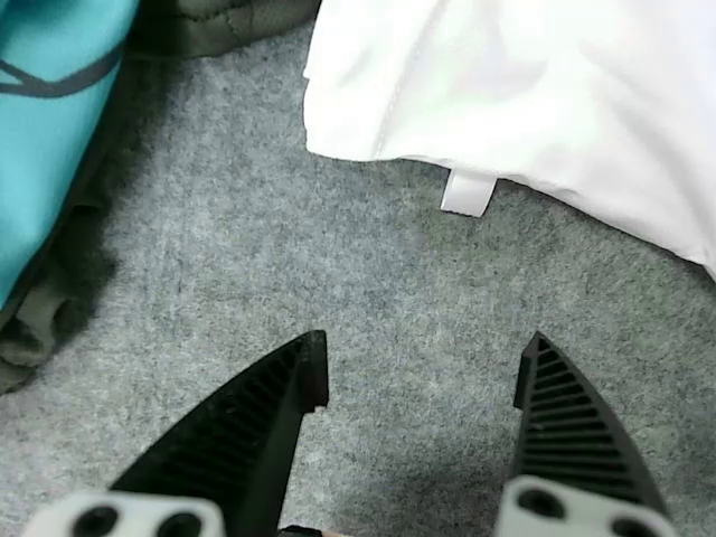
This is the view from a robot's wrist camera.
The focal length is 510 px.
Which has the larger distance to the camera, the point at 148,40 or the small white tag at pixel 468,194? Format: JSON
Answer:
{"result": "small white tag at pixel 468,194"}
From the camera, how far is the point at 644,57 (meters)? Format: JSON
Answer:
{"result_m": 0.152}
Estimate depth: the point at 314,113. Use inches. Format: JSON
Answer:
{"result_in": 6.2}
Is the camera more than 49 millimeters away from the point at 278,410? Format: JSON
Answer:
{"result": true}
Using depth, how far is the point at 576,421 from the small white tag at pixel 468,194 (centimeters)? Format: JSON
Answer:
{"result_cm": 9.2}
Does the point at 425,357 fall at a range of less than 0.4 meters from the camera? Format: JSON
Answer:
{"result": true}
